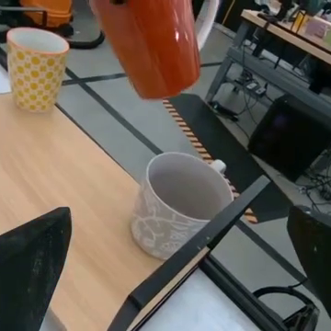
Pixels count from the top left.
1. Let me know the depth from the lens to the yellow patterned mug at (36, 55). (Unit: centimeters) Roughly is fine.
40 cm
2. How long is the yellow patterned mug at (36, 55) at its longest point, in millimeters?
122 mm
